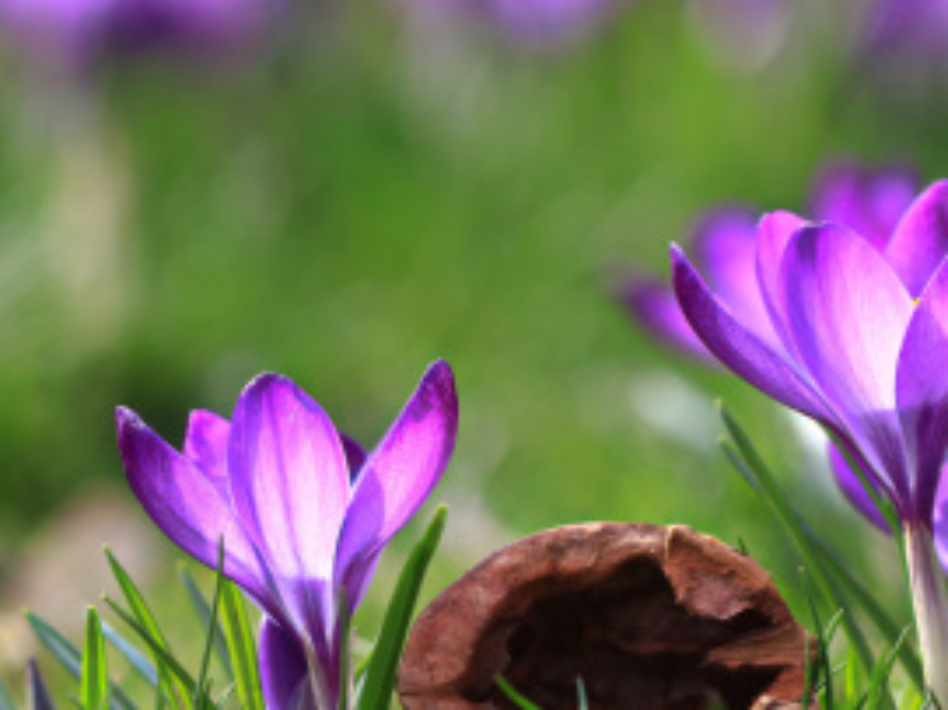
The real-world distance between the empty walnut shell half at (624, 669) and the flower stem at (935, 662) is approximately 3 centimetres.
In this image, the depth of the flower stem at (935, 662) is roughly 29 centimetres.
